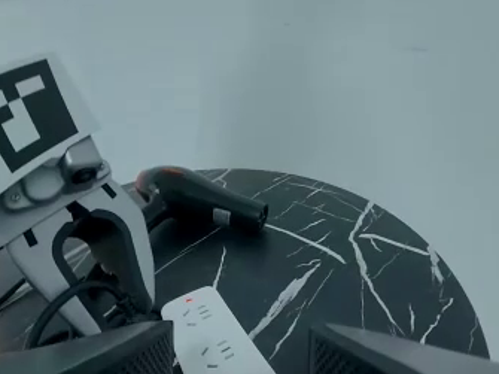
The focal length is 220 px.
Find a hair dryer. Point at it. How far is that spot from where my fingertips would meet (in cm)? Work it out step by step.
Where the fingertips would meet: pixel (230, 314), depth: about 10.7 cm
Hair dryer: pixel (175, 192), depth: about 33.2 cm
Ahead = object depth - fingertip depth = 33.2 - 10.7 = 22.5 cm
Right of the fingertips: about -9.8 cm
Down from the fingertips: about -7.8 cm
Total distance = sqrt(ahead^2 + right^2 + down^2) = sqrt(22.5^2 + (-9.8)^2 + (-7.8)^2) = 25.8 cm
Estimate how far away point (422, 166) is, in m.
0.407
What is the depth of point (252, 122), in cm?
57.6
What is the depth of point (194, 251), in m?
0.304
